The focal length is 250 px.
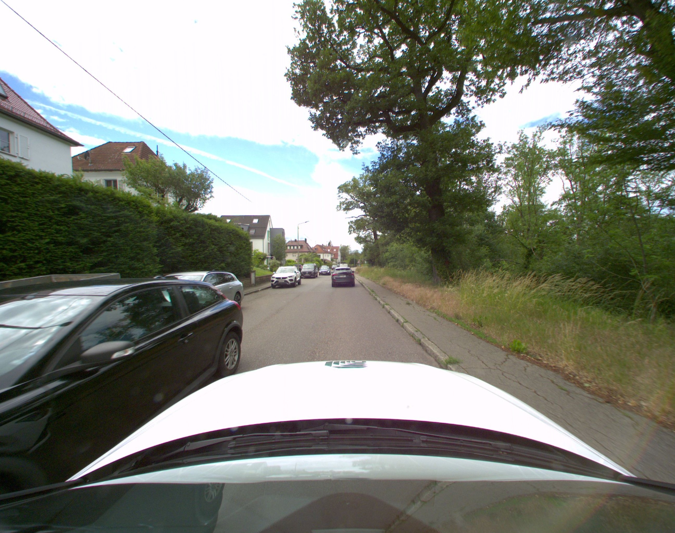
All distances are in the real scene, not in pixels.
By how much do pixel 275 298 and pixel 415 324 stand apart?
8604 millimetres

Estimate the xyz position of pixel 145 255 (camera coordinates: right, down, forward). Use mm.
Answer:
(-6825, -309, 8772)

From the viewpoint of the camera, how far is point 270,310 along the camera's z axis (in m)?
9.46

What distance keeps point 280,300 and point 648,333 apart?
11318 millimetres

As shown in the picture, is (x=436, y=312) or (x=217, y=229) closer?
(x=436, y=312)

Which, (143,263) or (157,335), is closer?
(157,335)

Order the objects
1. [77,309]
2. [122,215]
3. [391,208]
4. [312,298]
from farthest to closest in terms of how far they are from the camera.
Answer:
[391,208], [312,298], [122,215], [77,309]

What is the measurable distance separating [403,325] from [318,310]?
3.59m

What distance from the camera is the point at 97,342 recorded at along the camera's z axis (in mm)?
2448

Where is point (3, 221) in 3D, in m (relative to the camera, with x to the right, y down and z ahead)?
(-7.07, -0.90, 5.28)

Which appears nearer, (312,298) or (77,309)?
(77,309)

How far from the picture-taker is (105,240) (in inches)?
292

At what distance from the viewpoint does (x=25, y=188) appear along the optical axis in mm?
5613

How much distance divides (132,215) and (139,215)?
473 millimetres

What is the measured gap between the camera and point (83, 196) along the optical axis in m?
6.91

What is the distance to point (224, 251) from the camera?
15.1m

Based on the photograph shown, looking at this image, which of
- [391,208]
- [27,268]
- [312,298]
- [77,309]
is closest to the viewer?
[77,309]

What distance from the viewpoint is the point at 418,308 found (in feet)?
28.2

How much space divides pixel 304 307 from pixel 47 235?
7142 millimetres

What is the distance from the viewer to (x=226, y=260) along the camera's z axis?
15.4 meters

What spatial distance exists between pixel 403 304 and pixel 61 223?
10.1 metres

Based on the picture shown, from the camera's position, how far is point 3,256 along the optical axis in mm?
5257

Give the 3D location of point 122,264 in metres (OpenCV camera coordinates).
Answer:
(-6.81, -0.02, 7.82)
